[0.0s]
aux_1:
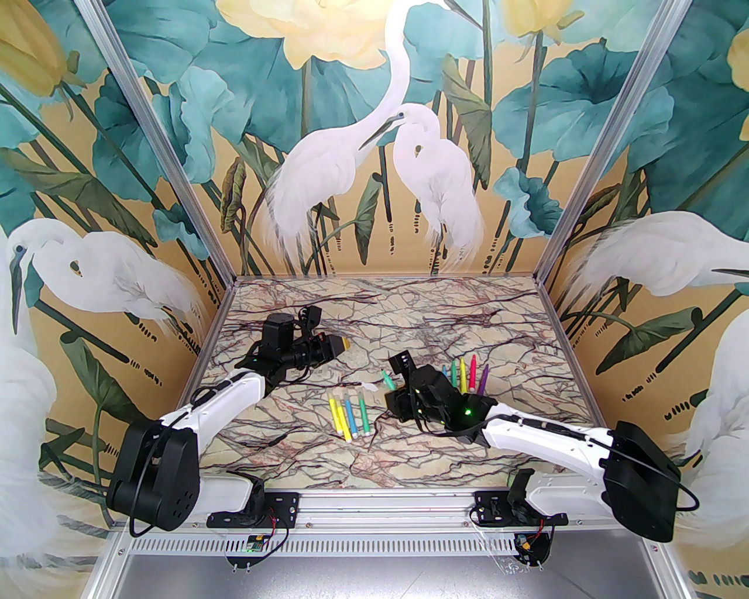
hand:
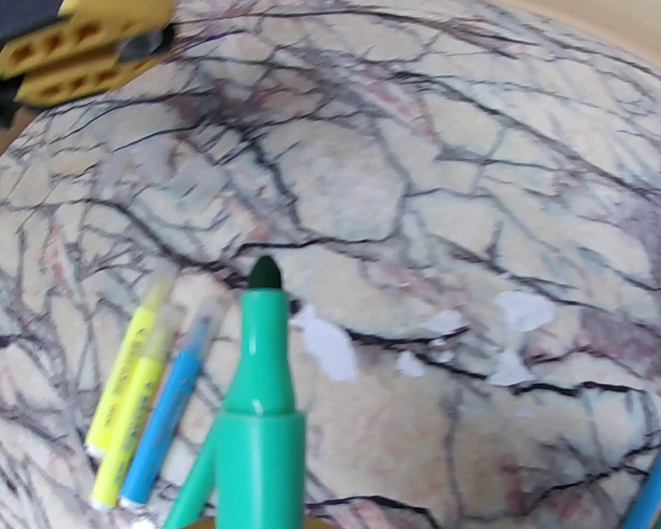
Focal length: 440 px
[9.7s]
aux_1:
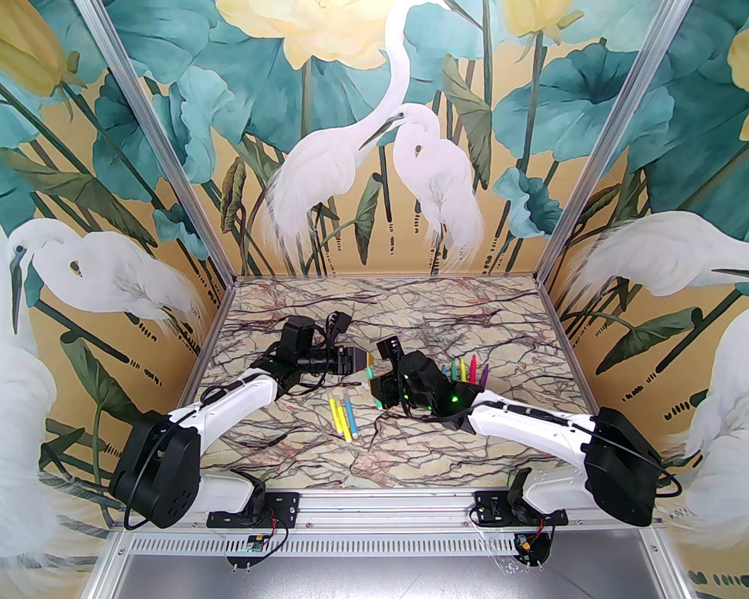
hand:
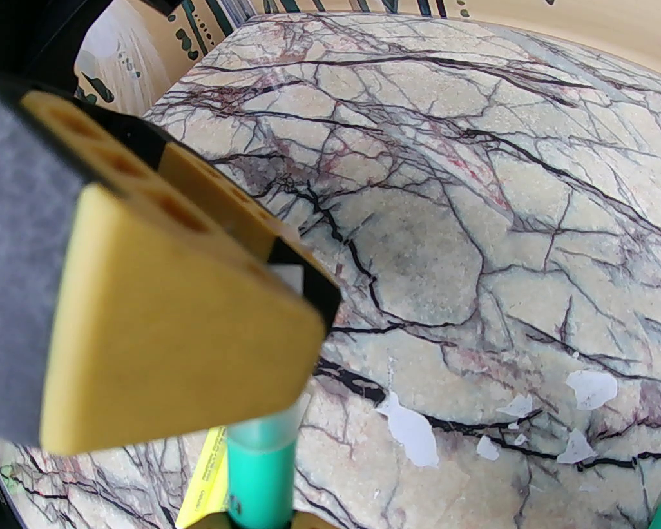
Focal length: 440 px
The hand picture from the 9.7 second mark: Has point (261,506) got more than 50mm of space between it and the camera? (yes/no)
Yes

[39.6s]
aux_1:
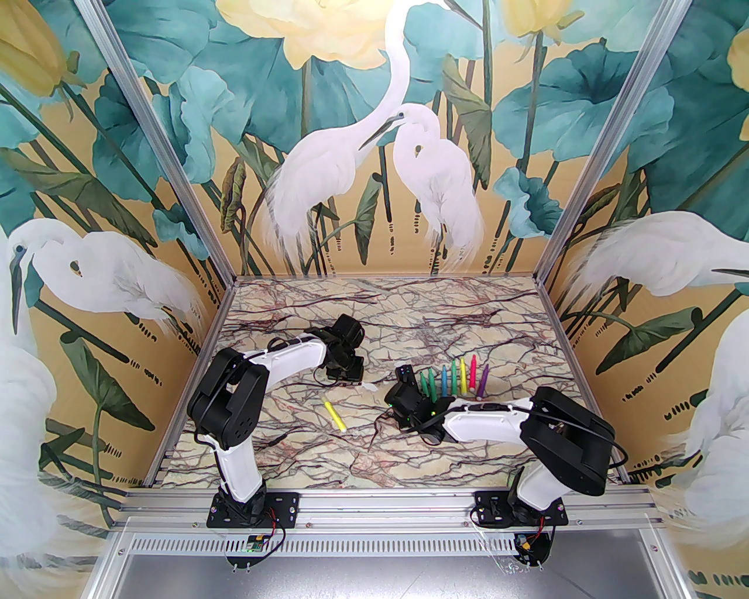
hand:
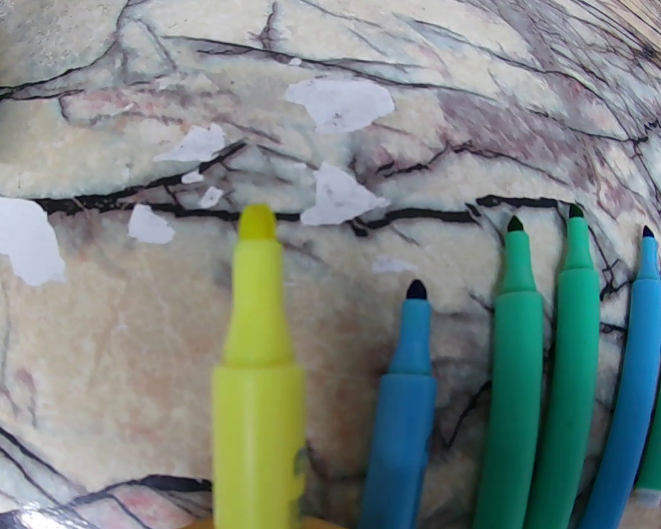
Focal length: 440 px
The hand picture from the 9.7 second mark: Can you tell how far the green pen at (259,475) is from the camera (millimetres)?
Estimated at 78mm.

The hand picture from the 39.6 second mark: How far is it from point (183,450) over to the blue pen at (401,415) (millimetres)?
Straight line: 56mm.

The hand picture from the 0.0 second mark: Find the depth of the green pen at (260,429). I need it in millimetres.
Somewhere near 59mm.

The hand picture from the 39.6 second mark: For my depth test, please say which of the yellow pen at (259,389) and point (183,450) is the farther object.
Point (183,450) sits farther back.

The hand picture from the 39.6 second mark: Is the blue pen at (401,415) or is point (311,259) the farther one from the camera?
I think point (311,259).

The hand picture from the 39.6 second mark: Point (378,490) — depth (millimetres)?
It's 94mm away.

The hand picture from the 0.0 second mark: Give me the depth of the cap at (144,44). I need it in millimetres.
126mm, roughly.

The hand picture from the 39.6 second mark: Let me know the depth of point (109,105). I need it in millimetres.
About 128mm.

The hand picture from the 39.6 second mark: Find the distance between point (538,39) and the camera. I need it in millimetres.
About 171mm.

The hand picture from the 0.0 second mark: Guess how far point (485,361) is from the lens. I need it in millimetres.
Depth: 215mm.

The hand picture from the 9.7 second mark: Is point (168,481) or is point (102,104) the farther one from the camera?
That's point (102,104).

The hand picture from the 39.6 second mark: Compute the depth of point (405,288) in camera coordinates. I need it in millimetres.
About 121mm.

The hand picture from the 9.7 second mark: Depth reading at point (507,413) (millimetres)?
Somewhere near 219mm.

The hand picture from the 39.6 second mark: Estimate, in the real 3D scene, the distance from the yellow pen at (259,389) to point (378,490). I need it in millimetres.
Somewhere around 56mm.

